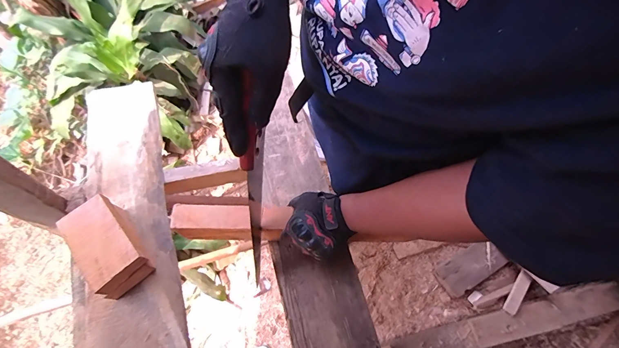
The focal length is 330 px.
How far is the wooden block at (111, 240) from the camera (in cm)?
60.0
